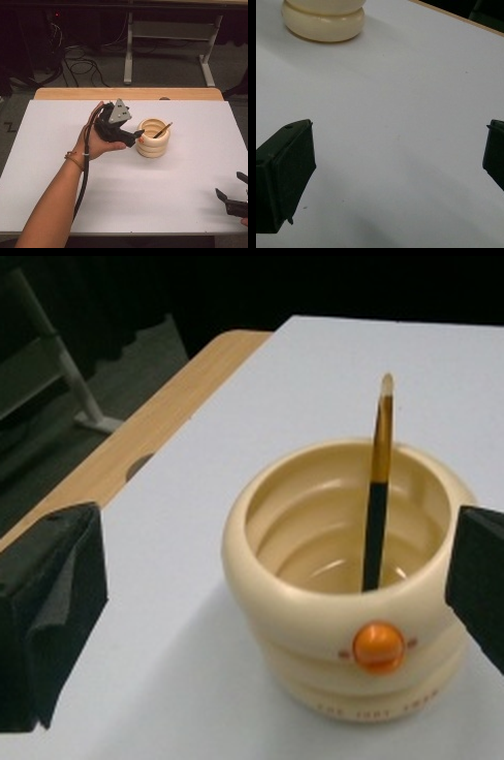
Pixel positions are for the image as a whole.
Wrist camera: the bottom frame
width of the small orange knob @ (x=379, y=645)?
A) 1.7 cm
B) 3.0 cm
A

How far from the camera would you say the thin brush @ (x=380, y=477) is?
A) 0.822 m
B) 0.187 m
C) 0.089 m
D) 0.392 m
B

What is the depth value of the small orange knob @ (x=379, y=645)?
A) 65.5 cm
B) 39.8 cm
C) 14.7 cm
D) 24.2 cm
C

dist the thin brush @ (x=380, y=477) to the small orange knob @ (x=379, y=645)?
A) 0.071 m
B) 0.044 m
A

